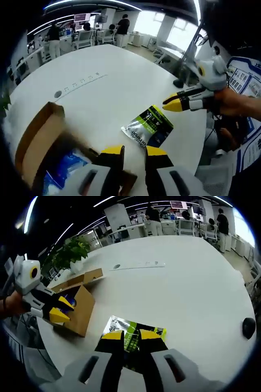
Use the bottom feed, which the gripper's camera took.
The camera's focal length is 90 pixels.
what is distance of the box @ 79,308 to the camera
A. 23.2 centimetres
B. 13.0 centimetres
A
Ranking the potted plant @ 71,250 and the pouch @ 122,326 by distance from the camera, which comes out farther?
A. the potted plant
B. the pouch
A
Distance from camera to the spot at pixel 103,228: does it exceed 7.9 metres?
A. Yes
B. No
B
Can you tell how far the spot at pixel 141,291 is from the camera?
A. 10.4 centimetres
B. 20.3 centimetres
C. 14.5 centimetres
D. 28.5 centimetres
D
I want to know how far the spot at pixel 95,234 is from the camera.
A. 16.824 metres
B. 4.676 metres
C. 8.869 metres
B
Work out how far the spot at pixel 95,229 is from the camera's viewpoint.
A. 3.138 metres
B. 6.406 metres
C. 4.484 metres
C
